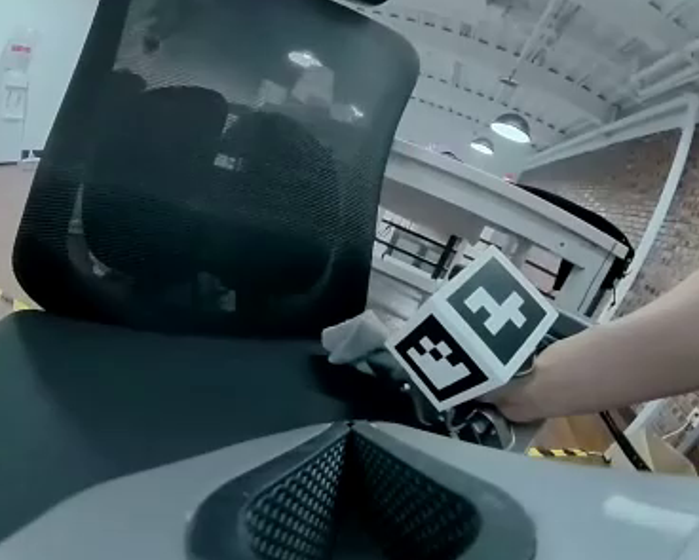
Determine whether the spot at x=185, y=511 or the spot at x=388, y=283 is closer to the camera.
spot at x=185, y=511
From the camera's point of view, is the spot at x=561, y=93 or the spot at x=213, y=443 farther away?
spot at x=561, y=93
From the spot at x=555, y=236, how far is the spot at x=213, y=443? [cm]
61.3
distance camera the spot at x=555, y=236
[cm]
47.8
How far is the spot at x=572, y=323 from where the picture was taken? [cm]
21.1
